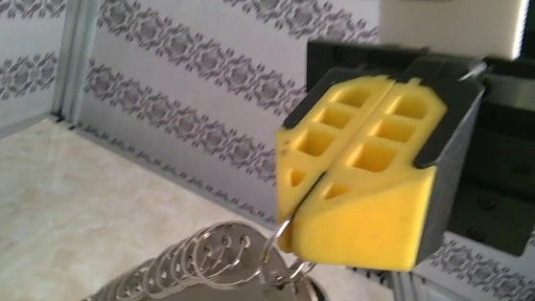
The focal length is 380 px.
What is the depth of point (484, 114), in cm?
13.7
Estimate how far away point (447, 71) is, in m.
0.122
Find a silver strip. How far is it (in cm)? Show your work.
Location: (516, 92)
Opposite edges: (527, 110), (532, 79)
Size in the image = sqrt((532 - 527)^2 + (110 - 79)^2) = 31 px
True size ≈ 1.0 cm
Depth = focal length * true size / size in the image = 380 * 1.0 / 31 = 12.3 cm
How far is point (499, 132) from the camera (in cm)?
13.4
